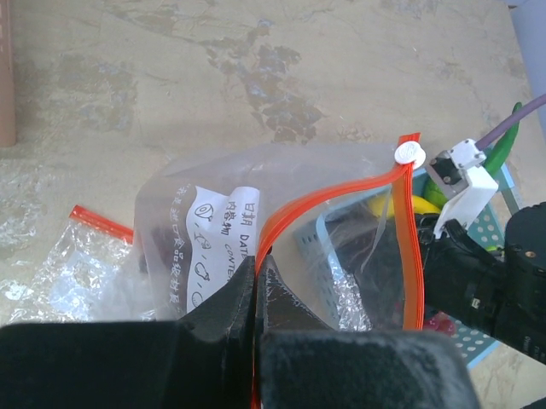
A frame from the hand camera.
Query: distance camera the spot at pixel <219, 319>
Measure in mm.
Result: The camera sees the spot at pixel <219, 319> at a depth of 78 mm.
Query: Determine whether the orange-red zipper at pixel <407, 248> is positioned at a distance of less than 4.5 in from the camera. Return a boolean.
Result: false
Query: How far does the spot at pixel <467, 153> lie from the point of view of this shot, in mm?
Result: From the viewpoint of this photo, the spot at pixel <467, 153> is 256 mm away.
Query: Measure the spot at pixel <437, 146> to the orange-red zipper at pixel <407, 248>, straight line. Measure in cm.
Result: The direct distance between the spot at pixel <437, 146> and the orange-red zipper at pixel <407, 248> works out to 35.8 cm.
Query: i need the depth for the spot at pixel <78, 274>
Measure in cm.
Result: The range from the camera to the spot at pixel <78, 274> is 29.8 cm.
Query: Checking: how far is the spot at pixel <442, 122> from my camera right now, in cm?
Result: The spot at pixel <442, 122> is at a depth of 52.0 cm.
